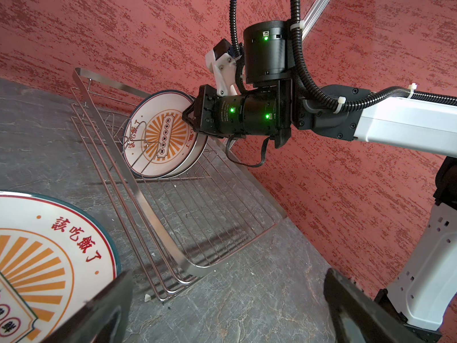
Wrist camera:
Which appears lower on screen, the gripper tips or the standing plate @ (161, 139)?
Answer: the gripper tips
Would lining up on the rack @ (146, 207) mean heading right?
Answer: nope
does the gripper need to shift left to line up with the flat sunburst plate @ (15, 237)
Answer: yep
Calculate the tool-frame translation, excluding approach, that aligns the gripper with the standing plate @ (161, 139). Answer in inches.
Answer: left: 5.2 inches, then down: 1.3 inches
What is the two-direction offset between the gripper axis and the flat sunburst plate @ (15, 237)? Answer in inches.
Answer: left: 8.6 inches, then down: 2.4 inches
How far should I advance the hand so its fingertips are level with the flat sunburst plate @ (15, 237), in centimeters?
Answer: about 9.1 centimeters
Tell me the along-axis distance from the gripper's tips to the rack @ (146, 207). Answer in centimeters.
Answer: about 11.2 centimeters
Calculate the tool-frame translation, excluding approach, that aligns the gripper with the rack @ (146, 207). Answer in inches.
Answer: left: 3.5 inches, then down: 1.6 inches
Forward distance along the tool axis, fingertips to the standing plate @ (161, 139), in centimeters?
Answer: about 31.6 centimeters
